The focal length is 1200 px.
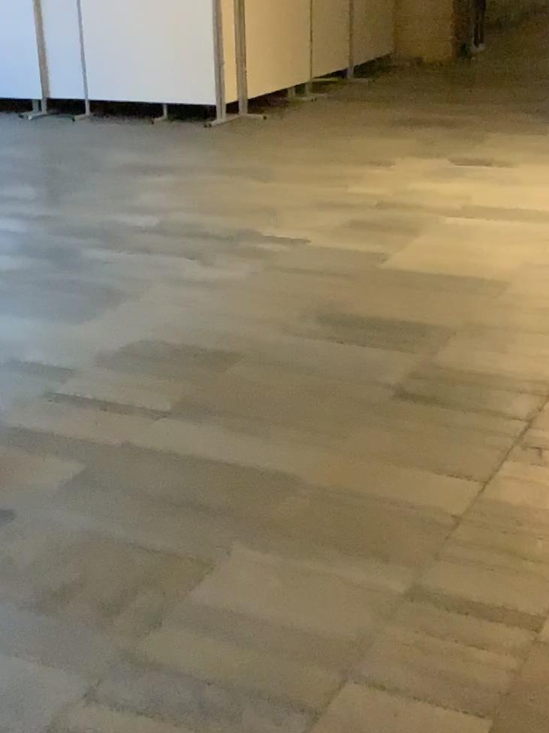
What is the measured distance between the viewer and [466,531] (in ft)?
9.77

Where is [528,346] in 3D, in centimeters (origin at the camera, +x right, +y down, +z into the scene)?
(89, -7, 424)

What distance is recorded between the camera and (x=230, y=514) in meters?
3.08

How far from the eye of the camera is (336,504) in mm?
3135

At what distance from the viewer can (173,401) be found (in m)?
3.80

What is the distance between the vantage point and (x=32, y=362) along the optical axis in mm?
4144

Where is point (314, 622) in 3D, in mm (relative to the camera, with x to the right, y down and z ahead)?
(86, 555, 2606)

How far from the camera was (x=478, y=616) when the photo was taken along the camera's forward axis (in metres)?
2.61

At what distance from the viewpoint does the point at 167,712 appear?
91.1 inches

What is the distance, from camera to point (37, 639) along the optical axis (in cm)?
255

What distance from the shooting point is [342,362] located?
13.5 feet

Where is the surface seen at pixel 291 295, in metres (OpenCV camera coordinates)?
(0.07, -0.29, 4.80)
